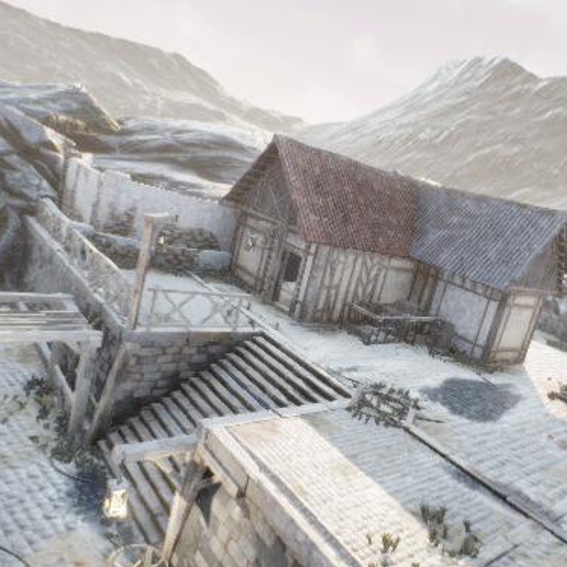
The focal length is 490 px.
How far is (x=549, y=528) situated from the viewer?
8.00 meters

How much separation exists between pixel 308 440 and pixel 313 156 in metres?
11.6

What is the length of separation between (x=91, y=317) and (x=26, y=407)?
2.97 meters

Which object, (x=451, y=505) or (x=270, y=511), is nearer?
(x=270, y=511)

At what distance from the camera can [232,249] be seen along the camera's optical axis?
21097 mm

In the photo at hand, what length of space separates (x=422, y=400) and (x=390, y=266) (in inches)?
275

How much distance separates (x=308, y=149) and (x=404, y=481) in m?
12.8

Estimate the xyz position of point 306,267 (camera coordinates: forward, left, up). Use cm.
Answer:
(1697, -91, 56)

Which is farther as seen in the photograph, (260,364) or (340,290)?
(340,290)

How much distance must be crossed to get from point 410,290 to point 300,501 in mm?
13449

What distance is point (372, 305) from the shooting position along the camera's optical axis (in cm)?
1858

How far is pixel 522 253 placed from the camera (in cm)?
1603

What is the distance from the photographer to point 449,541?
7.33 meters

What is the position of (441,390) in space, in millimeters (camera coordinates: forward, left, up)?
(13647, -4677, -3125)

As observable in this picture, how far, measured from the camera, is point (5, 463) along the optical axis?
40.5 feet

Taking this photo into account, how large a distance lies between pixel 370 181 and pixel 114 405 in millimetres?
12543

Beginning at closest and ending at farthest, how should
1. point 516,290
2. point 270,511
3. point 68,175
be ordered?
point 270,511, point 516,290, point 68,175

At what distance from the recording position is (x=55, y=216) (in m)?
21.0

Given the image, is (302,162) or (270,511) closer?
(270,511)

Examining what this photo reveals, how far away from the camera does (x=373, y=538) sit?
7.11 meters

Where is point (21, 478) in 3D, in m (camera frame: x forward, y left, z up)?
(11.93, 5.82, -4.43)

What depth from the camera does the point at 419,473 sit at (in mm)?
9099

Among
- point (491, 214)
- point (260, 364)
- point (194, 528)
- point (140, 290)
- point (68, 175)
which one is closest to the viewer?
point (194, 528)
